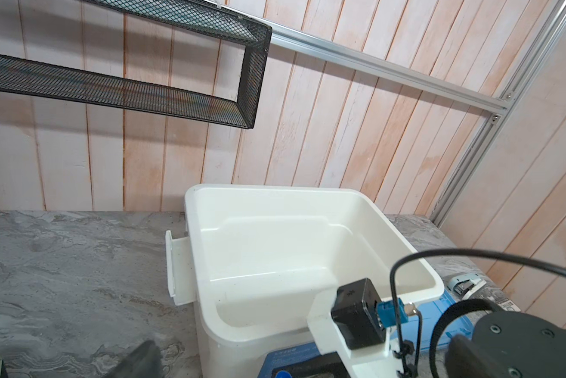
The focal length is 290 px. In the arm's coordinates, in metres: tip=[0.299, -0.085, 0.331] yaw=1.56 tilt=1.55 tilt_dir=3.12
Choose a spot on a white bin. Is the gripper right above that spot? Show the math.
White bin: at (278, 243)
Going straight down, the gripper lands: below the image
Error right in the image ~ 0.026 m
Error up in the image ~ 0.363 m
Image right, in the arm's axes = (cos(yaw), sin(yaw)) = (cos(1.56), sin(1.56)) = (0.011, 1.000)
Image up, in the arm's axes = (-sin(yaw), cos(yaw)) = (-1.000, 0.011)
Move = error right * image right + error up * image up = 0.026 * (0.011, 1.000) + 0.363 * (-1.000, 0.011) = (-0.363, 0.030) m
Target = tip + move = (0.299, -0.085) + (-0.363, 0.030) = (-0.064, -0.055) m
Distance to move = sqrt((-0.363)**2 + 0.030**2) = 0.364 m
Lined up (within 0.02 m)? 0.364 >= 0.02, so no
